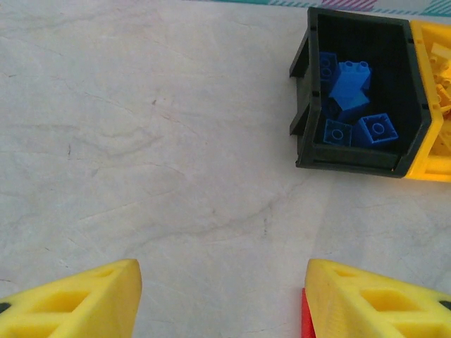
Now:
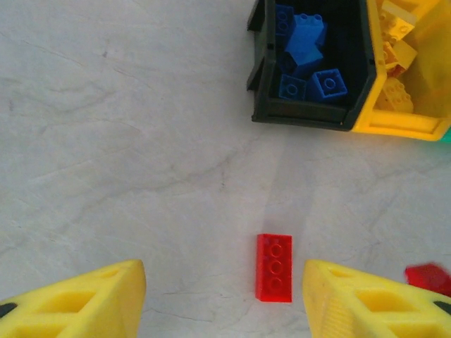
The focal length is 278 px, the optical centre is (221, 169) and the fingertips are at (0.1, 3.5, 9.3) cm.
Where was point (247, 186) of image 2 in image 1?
[291, 234]
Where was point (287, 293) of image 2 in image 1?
out of view
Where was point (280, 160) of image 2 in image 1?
[326, 208]
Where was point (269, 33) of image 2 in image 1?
[314, 80]
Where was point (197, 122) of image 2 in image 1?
[240, 167]
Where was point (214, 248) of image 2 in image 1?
[255, 300]
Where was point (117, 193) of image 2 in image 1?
[159, 236]
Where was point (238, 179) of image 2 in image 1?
[281, 226]
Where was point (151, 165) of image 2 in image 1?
[193, 209]
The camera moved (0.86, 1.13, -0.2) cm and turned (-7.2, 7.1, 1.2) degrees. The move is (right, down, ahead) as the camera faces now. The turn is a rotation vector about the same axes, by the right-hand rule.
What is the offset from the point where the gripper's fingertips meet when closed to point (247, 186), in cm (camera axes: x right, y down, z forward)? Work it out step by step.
Same point in image 1: (291, 234)
Lens distortion: small
Without the rotation = (291, 234) rotated by (7.2, -7.1, -1.2) degrees = (255, 196)
Parallax in y = 196 − 186 = 10 px
Pixels from centre = 196 − 169 = 27 px
Depth = (focal length × move down − pixels from centre × move ahead) ÷ parallax = (278 × 1.13 − 27 × (-0.2)) ÷ 10 = (314.14 − (-5.4)) ÷ 10 = 319.54 ÷ 10 = 32.0 cm
Right of the camera = (x − centre x) × depth ÷ focal length = (247 − 221) × 32.0 ÷ 278 = 3.0 cm
Down from the camera = (y − centre y) × depth ÷ focal length = (186 − 169) × 32.0 ÷ 278 = 2.0 cm
From the fingertips = (right, down, depth) − fingertips = (3.0, 2.0, 32.0) − (0.1, 3.5, 9.3) = (2.9, -1.5, 22.7) cm
Would closing now pinch that exact spot? no
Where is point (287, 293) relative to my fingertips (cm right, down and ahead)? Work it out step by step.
Same point in image 1: out of view, so can't triangulate
Depth ≈ 26.8 cm
Right of the camera ≈ 6.4 cm
Down from the camera ≈ 12.1 cm
From the fingertips = (right, down, depth) − fingertips = (6.4, 12.1, 26.8) − (0.1, 3.5, 9.3) = (6.3, 8.6, 17.5) cm
Would closing now pinch that exact spot? no
